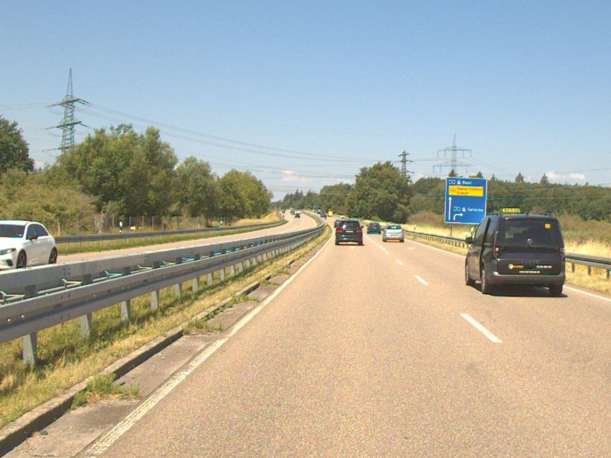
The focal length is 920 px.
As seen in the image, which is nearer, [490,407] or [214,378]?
[490,407]

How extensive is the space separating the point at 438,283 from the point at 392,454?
17.1 meters

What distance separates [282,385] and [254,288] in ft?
39.8

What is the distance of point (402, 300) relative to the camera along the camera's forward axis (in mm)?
17925

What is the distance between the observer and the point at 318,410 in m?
7.56

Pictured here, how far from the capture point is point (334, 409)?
7.54 metres

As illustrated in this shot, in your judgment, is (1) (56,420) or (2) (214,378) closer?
(1) (56,420)

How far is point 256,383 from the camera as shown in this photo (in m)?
8.81

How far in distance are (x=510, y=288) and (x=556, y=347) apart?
1025 cm

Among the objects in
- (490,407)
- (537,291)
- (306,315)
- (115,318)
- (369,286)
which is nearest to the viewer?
(490,407)

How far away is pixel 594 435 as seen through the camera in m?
6.61

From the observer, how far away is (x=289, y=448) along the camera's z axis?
6.27 m

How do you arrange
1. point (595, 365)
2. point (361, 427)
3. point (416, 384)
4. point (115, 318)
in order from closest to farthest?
point (361, 427) < point (416, 384) < point (595, 365) < point (115, 318)

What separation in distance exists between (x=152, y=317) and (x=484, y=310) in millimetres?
5855

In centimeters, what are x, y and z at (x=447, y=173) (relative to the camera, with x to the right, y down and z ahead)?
(1150, -428, 7401)

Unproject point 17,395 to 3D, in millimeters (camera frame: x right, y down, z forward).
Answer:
(-2255, 1254, 7474)

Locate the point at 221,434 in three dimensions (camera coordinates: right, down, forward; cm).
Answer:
(-60, 142, 677)

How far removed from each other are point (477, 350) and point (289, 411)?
416 cm

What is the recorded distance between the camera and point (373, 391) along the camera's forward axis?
8.33 m

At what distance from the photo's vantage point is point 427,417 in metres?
7.29

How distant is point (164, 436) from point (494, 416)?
259cm

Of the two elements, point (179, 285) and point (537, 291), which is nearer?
point (179, 285)

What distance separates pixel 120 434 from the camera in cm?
678
